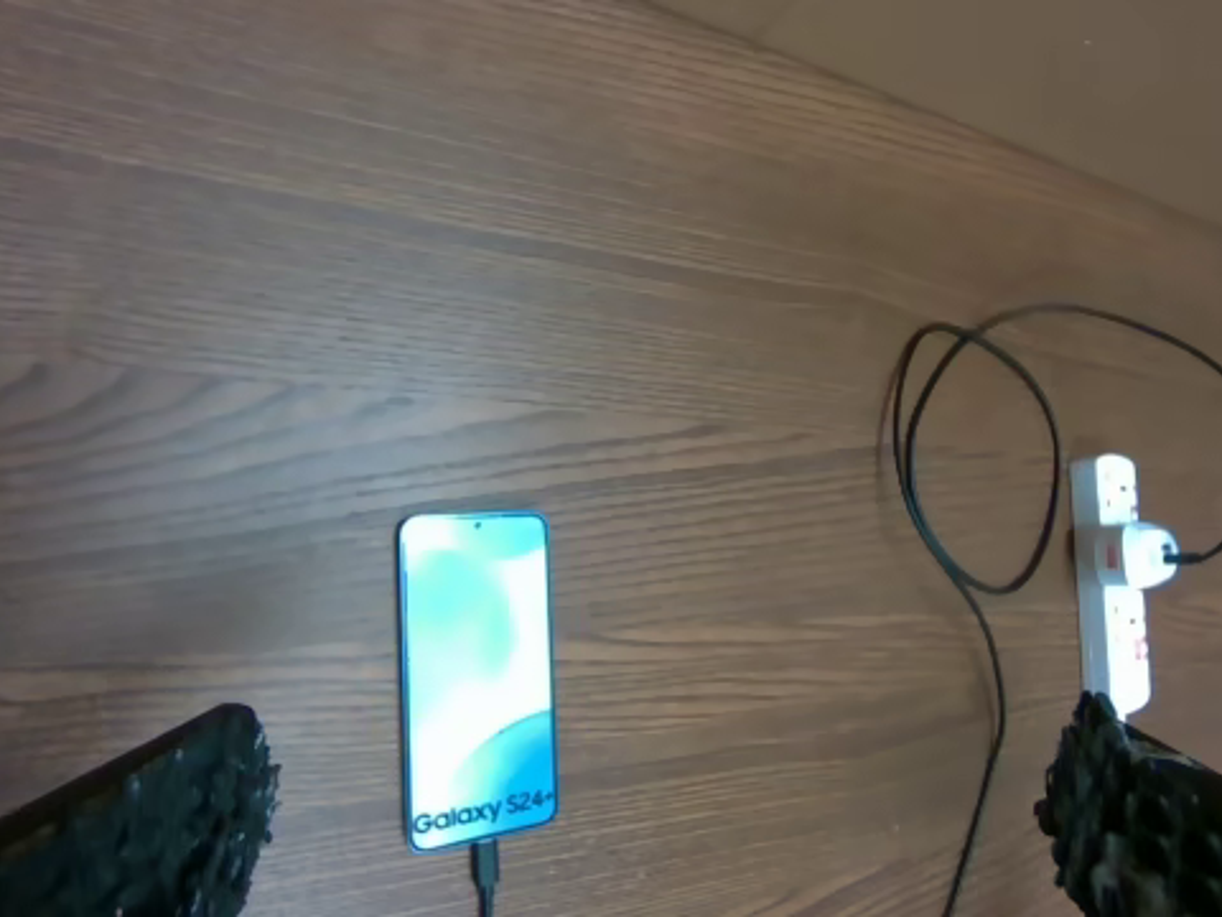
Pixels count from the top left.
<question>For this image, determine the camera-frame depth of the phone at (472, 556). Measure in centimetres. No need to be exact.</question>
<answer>About 41cm.</answer>
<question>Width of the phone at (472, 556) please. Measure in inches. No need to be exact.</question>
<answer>About 3in.</answer>
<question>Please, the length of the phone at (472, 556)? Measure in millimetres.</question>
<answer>About 157mm.</answer>
